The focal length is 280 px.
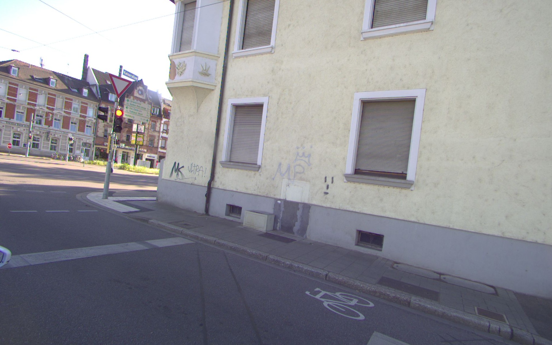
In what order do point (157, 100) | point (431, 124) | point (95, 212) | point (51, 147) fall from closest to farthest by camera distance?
point (431, 124) < point (95, 212) < point (51, 147) < point (157, 100)

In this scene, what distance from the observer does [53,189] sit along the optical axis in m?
11.0

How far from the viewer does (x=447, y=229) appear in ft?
18.6

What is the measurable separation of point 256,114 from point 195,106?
2463mm

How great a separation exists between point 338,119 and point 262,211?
10.2ft

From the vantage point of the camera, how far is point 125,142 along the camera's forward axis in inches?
2296

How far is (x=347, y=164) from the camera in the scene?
22.5 ft

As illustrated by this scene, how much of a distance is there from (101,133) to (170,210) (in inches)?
2223

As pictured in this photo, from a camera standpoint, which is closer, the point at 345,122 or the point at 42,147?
the point at 345,122

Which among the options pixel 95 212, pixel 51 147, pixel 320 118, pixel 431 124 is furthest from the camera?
pixel 51 147

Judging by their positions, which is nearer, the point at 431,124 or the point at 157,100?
the point at 431,124

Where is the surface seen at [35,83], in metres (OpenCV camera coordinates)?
(-39.29, -15.18, 46.14)

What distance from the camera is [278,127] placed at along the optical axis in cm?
790

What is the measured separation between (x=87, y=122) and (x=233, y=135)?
5663cm

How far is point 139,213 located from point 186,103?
12.7 feet

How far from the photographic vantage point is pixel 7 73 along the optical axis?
43.6 meters

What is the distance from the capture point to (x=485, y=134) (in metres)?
5.49

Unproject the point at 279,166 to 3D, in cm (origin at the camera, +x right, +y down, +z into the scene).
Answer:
(5, -38, 785)

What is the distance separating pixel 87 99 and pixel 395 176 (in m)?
61.4

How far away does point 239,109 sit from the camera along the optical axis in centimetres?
888

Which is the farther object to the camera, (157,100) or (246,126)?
(157,100)

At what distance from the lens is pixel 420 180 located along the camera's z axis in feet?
19.8

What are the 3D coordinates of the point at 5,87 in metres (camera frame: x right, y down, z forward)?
(-41.42, -13.63, 43.26)
